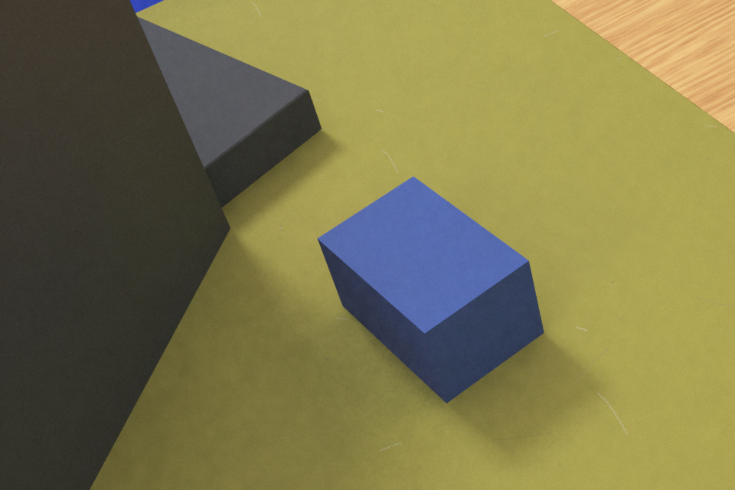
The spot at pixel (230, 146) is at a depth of 54.0cm.
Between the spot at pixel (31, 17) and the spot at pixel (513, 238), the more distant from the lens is the spot at pixel (513, 238).
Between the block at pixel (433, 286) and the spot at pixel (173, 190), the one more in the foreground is the block at pixel (433, 286).
